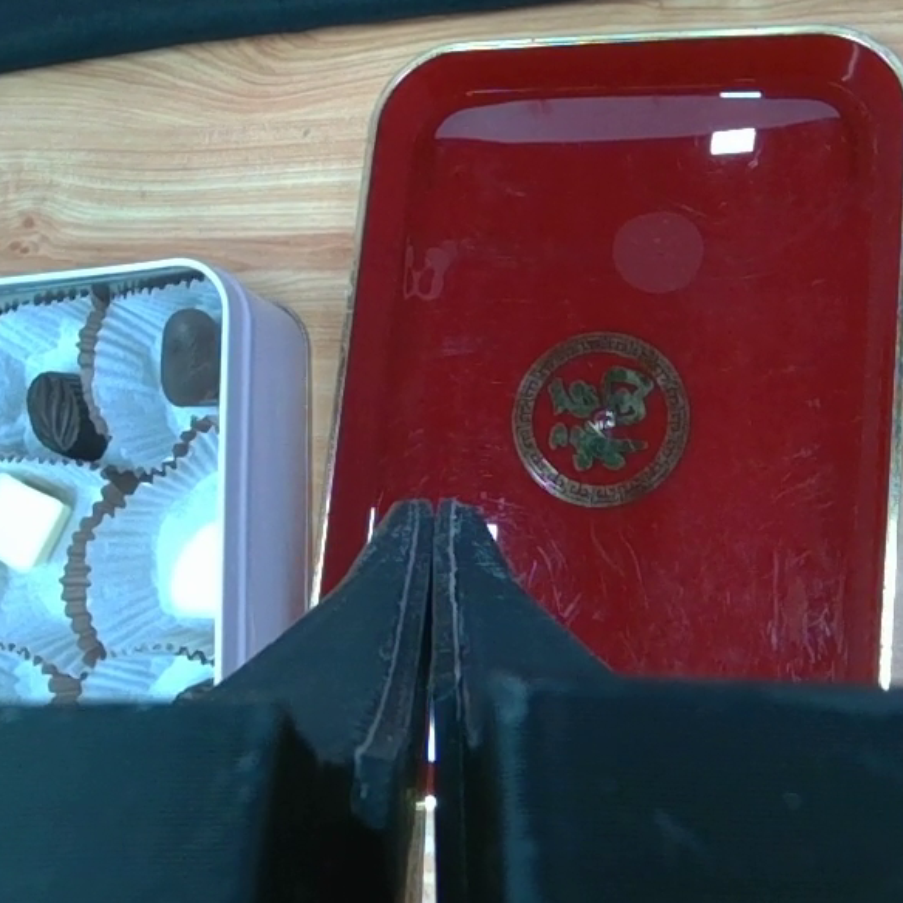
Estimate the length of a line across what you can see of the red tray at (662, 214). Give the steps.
Actual size ≈ 16.7 cm
Edges: (349, 334), (897, 359)
Size in the image = √((897 − 349)² + (359 − 334)²) = 549 px
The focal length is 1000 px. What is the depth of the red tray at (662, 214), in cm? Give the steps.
Distance = focal length × actual size ÷ size in the image = 1000 × 16.7 ÷ 549 = 30.4 cm
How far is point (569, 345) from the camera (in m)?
0.321
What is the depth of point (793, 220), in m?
0.306
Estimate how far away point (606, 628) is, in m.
0.303
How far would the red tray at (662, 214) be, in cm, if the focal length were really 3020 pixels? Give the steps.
Distance = focal length × actual size ÷ size in the image = 3020 × 16.7 ÷ 549 = 91.9 cm
